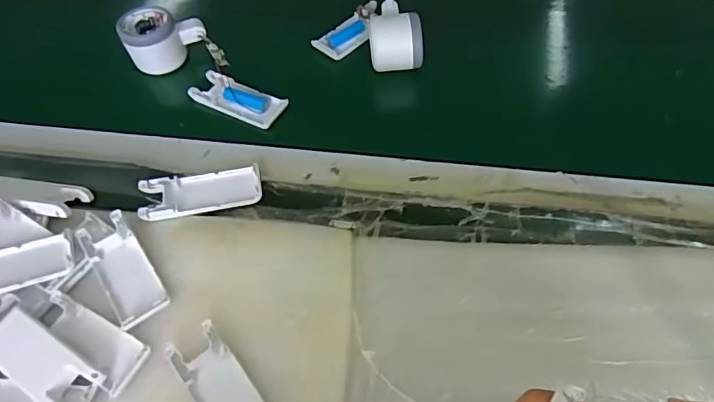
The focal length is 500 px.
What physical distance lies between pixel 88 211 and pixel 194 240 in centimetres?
10.4

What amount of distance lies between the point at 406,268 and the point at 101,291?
0.805ft

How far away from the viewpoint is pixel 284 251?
43.5 centimetres

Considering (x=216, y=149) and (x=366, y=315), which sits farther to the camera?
(x=216, y=149)

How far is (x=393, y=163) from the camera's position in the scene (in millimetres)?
486

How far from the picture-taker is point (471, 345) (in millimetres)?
389

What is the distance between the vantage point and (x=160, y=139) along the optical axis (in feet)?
1.680

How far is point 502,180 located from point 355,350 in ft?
0.681

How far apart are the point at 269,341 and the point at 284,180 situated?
0.161 m

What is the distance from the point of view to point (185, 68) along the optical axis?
23.85 inches

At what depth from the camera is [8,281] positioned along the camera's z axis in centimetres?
41.0

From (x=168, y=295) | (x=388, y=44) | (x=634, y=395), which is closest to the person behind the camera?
(x=634, y=395)

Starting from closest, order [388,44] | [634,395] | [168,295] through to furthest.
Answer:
[634,395] → [168,295] → [388,44]

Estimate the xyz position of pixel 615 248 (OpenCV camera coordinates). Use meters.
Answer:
(0.227, 0.042, 0.422)

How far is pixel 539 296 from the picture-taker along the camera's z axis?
16.06 inches

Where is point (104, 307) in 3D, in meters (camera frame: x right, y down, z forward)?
(-0.196, 0.083, 0.413)

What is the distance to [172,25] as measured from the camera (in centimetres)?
56.7

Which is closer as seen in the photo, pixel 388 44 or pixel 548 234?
pixel 548 234

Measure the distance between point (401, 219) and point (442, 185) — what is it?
0.178 ft

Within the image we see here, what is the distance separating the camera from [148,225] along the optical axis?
0.452 meters

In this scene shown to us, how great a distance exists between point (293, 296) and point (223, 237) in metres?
0.085

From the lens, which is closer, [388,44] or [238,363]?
[238,363]

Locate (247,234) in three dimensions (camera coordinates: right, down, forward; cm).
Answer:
(-9.4, 2.9, 44.6)
